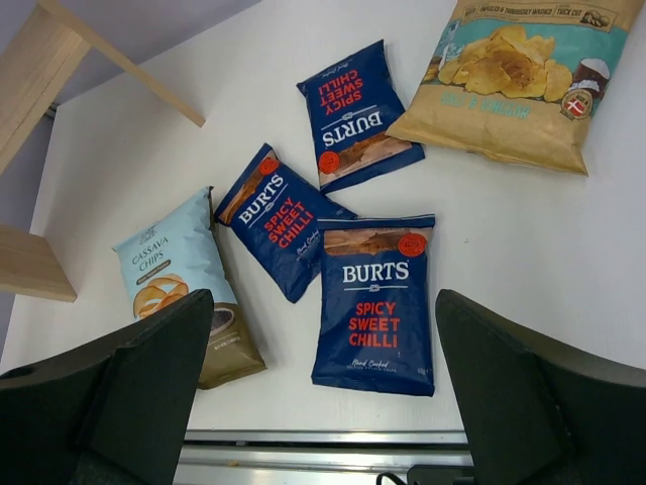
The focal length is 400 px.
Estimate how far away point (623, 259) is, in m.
0.36
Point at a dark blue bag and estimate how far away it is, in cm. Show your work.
Pixel: (273, 207)
Edge pixels: (254, 255), (310, 186)
Span in pixels = sqrt((310 - 254)^2 + (255 - 186)^2) = 89 px
True span: about 11.6 cm
Depth = focal length * true span / span in pixels = 400 * 11.6 / 89 = 52.1 cm
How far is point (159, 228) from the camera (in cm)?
53.3
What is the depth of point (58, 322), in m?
0.70
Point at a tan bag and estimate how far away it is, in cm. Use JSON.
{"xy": [515, 85], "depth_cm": 39.0}
